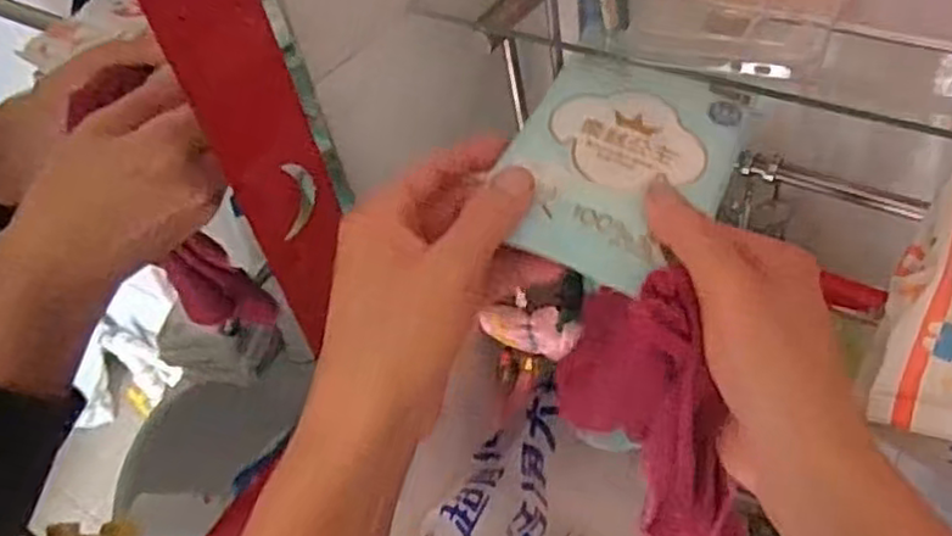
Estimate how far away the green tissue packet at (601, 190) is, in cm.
38.0
